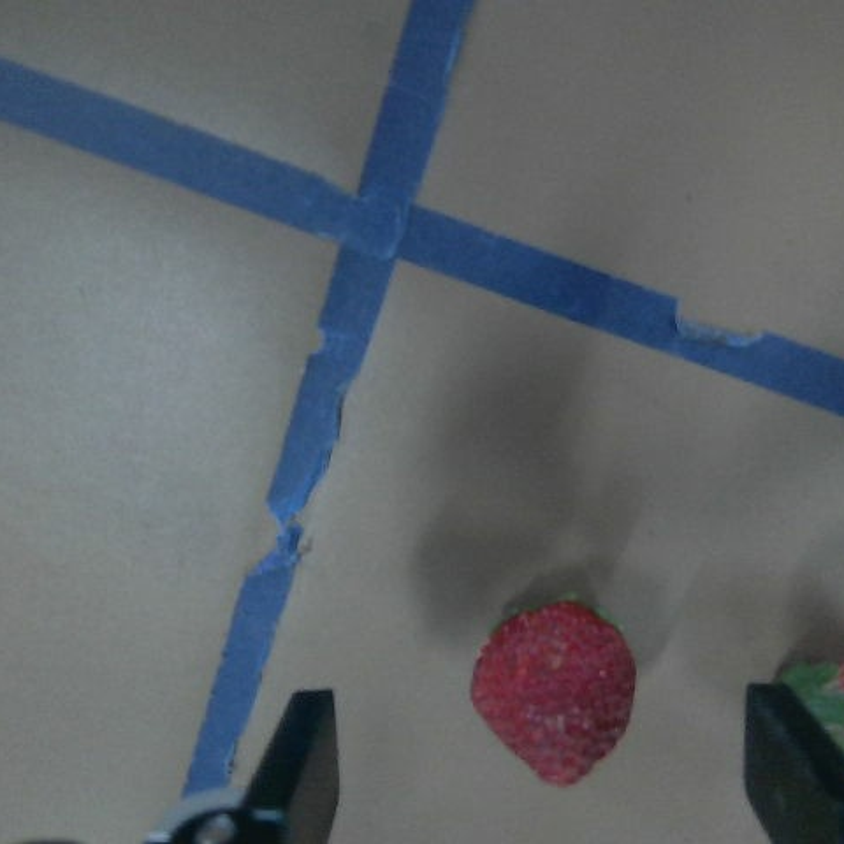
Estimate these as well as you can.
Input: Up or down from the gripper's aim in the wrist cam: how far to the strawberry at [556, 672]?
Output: Up by 0.015 meters
